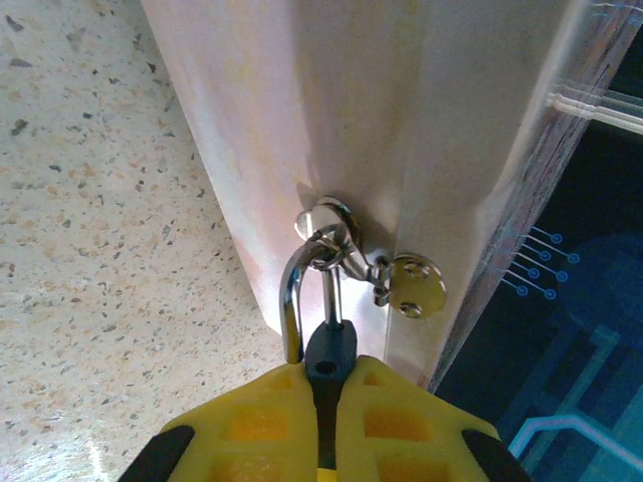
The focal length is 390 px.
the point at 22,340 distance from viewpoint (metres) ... 0.12
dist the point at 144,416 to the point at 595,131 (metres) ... 0.84
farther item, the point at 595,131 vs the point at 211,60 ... point at 595,131
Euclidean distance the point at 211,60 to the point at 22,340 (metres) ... 0.10
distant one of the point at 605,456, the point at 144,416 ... point at 605,456
